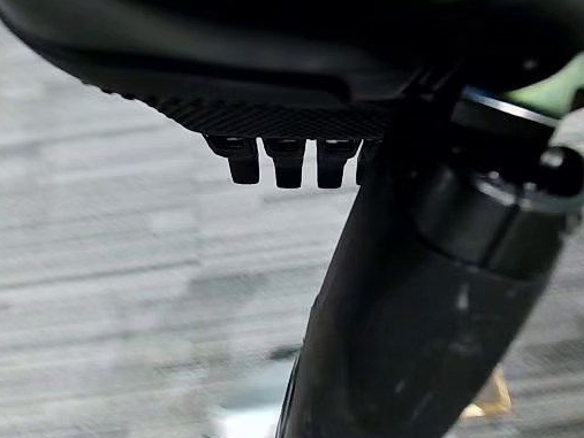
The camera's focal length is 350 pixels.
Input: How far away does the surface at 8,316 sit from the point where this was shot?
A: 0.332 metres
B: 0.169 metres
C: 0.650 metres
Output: C: 0.650 metres
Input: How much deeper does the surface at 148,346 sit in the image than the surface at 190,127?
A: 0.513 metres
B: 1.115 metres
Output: A: 0.513 metres
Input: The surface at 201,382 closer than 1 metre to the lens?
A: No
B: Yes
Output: B: Yes
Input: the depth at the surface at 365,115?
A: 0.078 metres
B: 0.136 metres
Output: A: 0.078 metres
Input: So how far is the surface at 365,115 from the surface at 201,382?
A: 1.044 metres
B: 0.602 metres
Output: B: 0.602 metres
